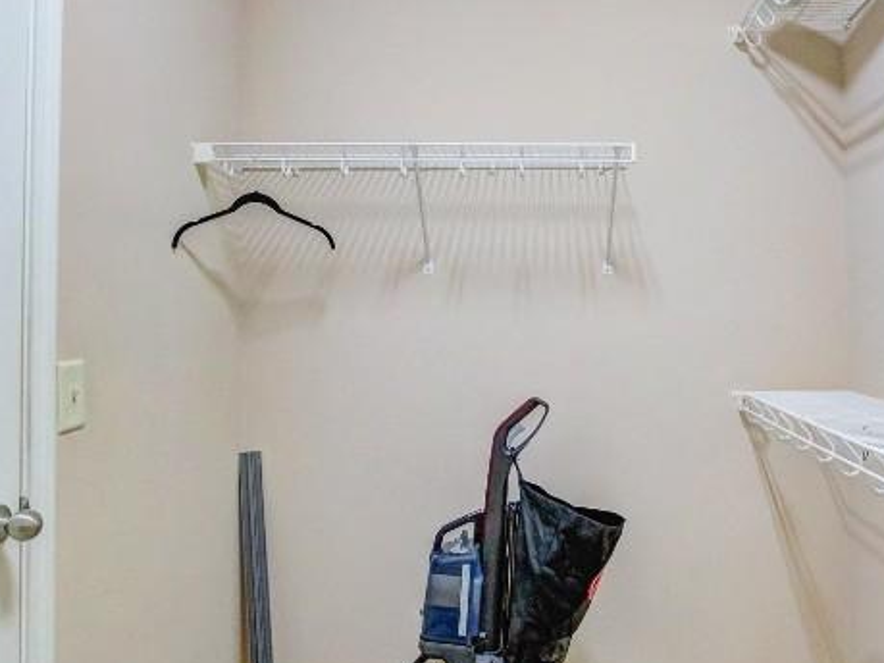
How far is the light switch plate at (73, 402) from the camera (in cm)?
131.3
